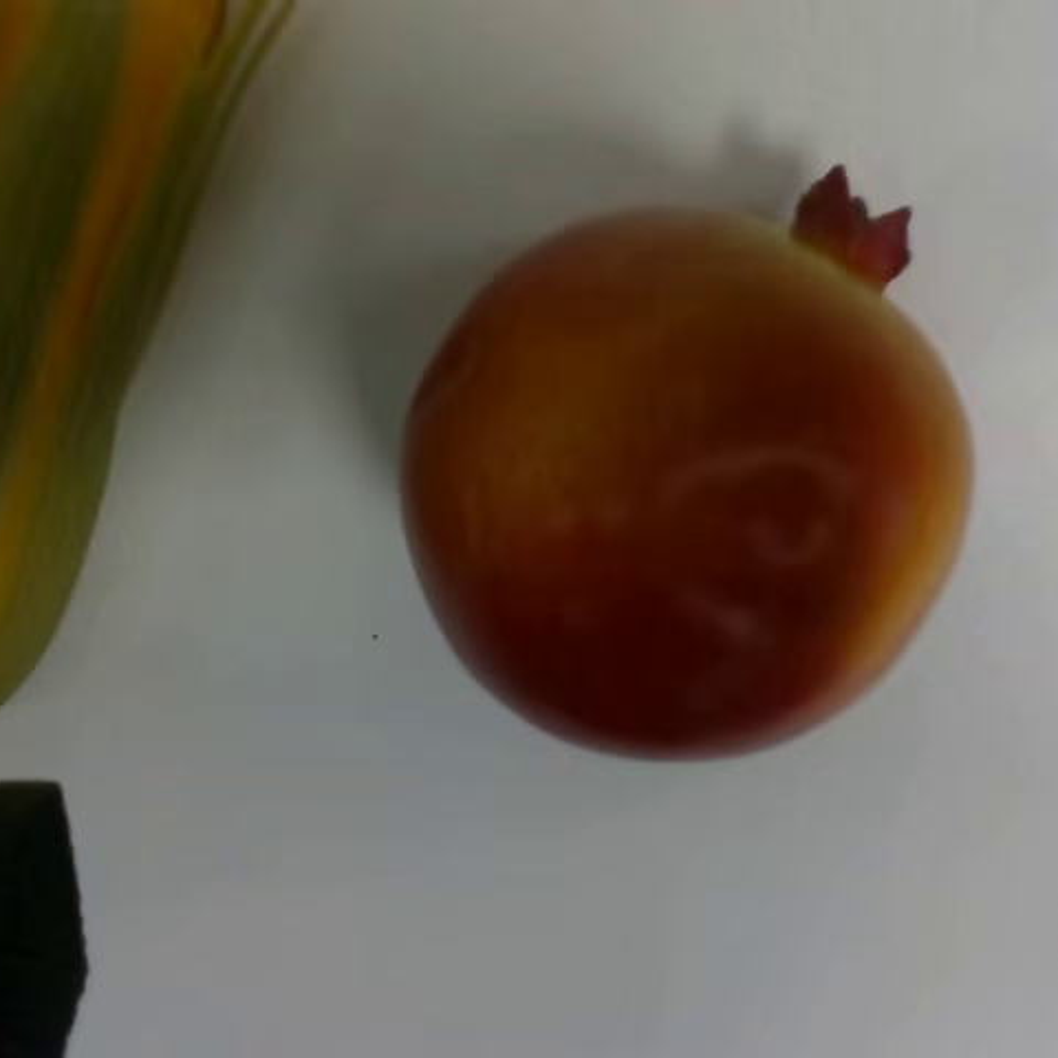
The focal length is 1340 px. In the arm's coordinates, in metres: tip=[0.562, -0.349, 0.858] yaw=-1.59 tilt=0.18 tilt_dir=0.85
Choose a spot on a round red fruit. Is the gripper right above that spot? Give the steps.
Round red fruit: at (686, 479)
Going straight down, the gripper lands at: (628, 679)
Gap right in the picture ≈ 0.007 m
Gap up in the picture ≈ 0.025 m
Picture right, in the arm's axes = (cos(yaw), sin(yaw)) = (cos(-1.59), sin(-1.59)) = (-0.019, -1.000)
Picture up, in the arm's axes = (-sin(yaw), cos(yaw)) = (1.000, -0.019)
Move = gap right × picture right + gap up × picture up = 0.007 × (-0.019, -1.000) + 0.025 × (1.000, -0.019) = (0.025, -0.007) m
New position = tip + move = (0.562, -0.349) + (0.025, -0.007) = (0.587, -0.356) m
Length of the move = √(0.025² + (-0.007)²) = 0.026 m
Lined up (within 0.02 m)? 0.026 ≥ 0.02, so no
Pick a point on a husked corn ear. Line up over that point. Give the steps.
Husked corn ear: at (12, 333)
Going straight down, the gripper lands at: (628, 679)
Gap right in the picture ≈ -0.092 m
Gap up in the picture ≈ 0.034 m
Picture right, in the arm's axes = (cos(yaw), sin(yaw)) = (cos(-1.59), sin(-1.59)) = (-0.019, -1.000)
Picture up, in the arm's axes = (-sin(yaw), cos(yaw)) = (1.000, -0.019)
Move = gap right × picture right + gap up × picture up = -0.092 × (-0.019, -1.000) + 0.034 × (1.000, -0.019) = (0.036, 0.091) m
New position = tip + move = (0.562, -0.349) + (0.036, 0.091) = (0.598, -0.258) m
Length of the move = √(0.036² + 0.091²) = 0.098 m
Lined up already (within 0.02 m)? 0.098 ≥ 0.02, so no
